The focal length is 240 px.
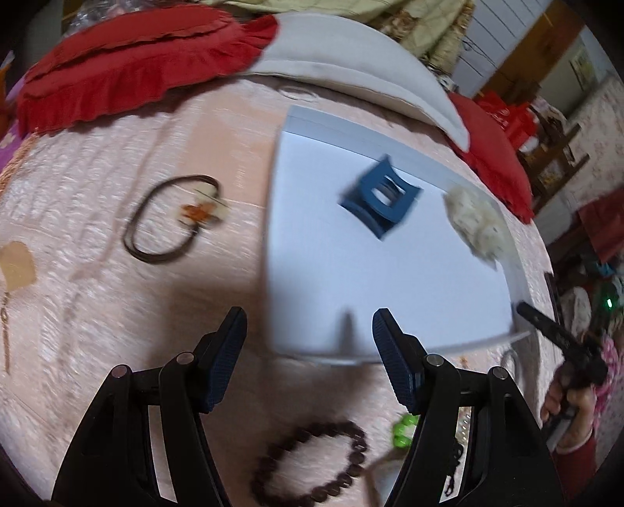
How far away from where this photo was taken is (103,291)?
103 mm

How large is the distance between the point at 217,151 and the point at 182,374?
16.7 cm

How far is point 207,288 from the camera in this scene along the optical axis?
131 millimetres

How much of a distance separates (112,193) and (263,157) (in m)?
0.128

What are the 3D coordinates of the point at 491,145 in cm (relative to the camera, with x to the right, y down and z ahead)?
(40.7, -24.4, 37.6)

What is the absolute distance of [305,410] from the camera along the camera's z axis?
118mm

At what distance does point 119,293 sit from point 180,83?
185 millimetres

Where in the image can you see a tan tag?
(15, 265)

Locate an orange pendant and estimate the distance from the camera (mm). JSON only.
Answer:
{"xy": [197, 212], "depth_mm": 144}

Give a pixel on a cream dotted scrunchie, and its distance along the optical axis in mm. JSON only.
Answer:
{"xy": [474, 220], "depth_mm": 235}

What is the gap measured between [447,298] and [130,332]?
245 mm

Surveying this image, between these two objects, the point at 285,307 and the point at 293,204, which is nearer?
the point at 285,307

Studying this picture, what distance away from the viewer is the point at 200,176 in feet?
0.512

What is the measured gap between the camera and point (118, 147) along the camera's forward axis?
0.478ft

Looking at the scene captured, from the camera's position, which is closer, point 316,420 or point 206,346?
point 206,346

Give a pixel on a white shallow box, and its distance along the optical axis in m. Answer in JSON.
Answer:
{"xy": [390, 280], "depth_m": 0.178}

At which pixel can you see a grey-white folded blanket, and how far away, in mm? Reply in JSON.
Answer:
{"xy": [351, 62], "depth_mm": 240}

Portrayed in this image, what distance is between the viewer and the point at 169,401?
5.1 centimetres

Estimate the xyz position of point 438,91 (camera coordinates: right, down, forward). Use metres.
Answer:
(0.216, -0.272, 0.285)

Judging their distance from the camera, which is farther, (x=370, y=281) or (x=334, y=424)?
(x=370, y=281)

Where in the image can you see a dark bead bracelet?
[312,463]

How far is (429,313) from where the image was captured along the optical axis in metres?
0.178

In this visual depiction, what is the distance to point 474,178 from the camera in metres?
0.364
